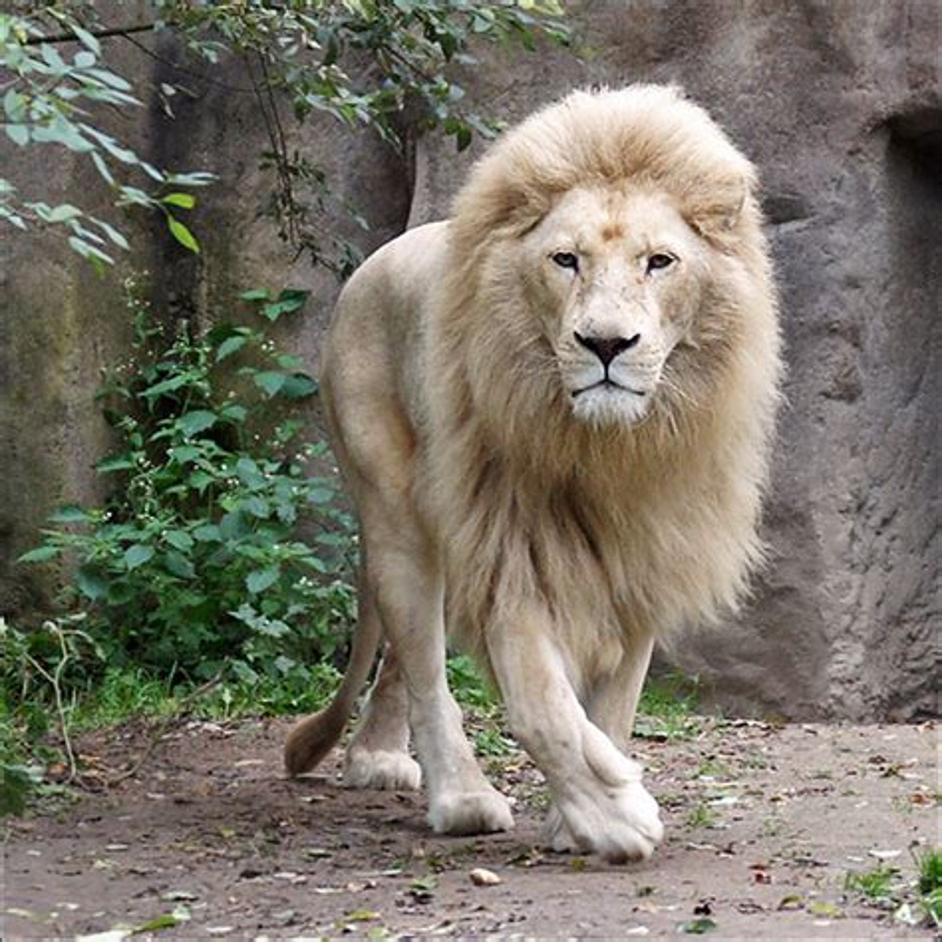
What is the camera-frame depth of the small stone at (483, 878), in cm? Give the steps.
Edge pixels: (470, 876), (500, 878)
Actual span across the line of sight ≈ 6.6 cm
Apparent span = √((500 − 470)² + (878 − 876)²) = 30 px
Focal length ≈ 4310 px
Distance = focal length × actual span / apparent span = 4310 × 6.6 / 30 = 948.2 cm
